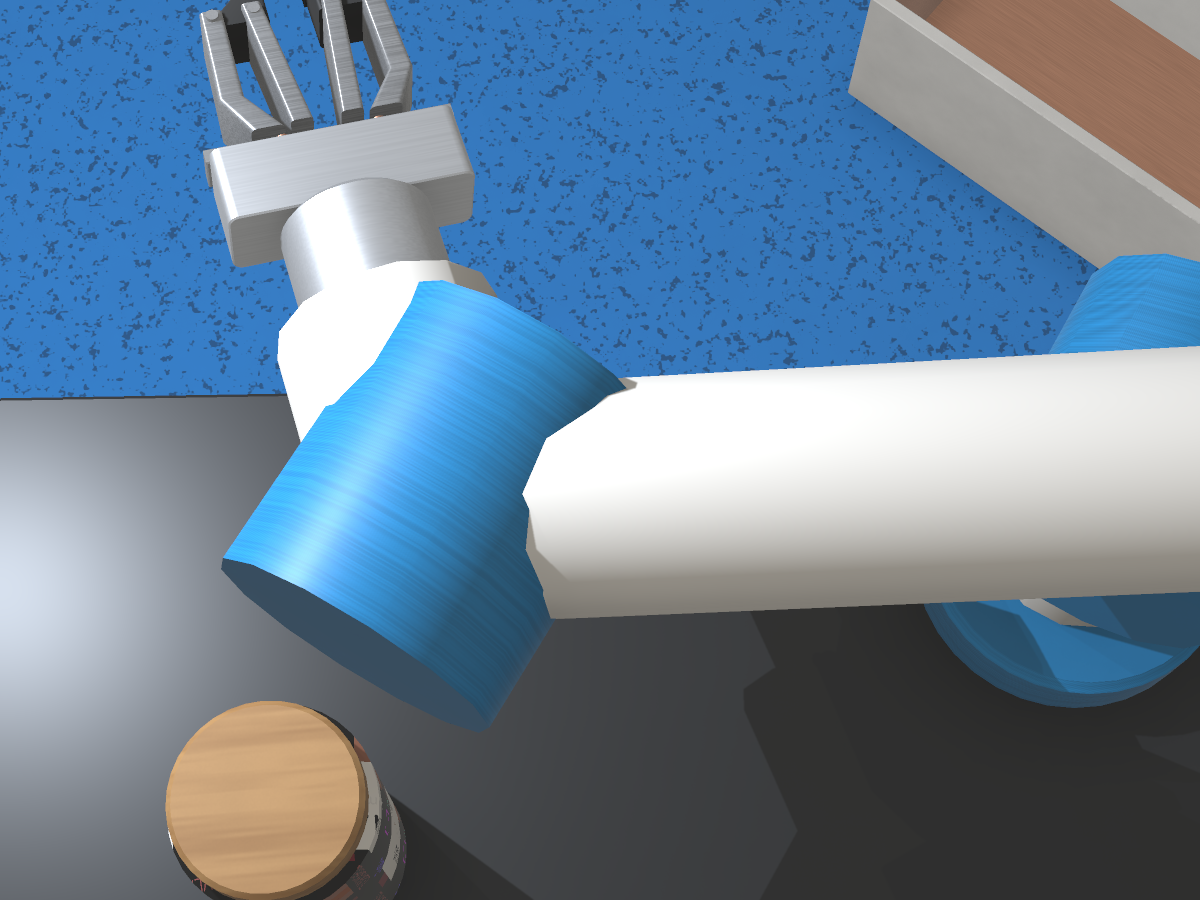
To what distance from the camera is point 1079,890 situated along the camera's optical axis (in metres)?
0.819

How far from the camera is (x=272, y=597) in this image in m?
0.621

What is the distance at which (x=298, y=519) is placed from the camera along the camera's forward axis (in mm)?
590

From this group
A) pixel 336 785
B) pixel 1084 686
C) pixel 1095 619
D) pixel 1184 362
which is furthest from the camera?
pixel 1084 686

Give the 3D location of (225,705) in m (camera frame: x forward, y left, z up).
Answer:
(0.843, 0.159, -0.109)

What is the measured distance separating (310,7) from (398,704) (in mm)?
294

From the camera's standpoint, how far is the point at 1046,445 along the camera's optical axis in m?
0.580

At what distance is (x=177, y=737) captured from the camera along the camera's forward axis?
83.8cm

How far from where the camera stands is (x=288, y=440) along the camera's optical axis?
883 millimetres

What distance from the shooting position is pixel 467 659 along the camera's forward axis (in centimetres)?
58.8

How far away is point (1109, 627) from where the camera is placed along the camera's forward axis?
0.748 m

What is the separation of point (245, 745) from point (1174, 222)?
1.112 metres

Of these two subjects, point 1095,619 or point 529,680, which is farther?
point 529,680

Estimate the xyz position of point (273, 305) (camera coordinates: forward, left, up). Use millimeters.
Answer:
(1726, 284, 126)

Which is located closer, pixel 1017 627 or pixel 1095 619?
pixel 1095 619

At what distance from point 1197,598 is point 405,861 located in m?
0.335

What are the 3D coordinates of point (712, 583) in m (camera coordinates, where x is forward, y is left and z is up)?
(0.599, -0.034, -0.040)

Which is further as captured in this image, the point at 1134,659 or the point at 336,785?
the point at 1134,659

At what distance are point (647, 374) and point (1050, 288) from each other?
363 millimetres

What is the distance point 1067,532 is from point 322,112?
131.0cm

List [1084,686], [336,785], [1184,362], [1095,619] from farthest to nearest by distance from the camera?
1. [1084,686]
2. [1095,619]
3. [336,785]
4. [1184,362]

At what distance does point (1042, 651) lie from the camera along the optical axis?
817 mm

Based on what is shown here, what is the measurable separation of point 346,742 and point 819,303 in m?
1.095
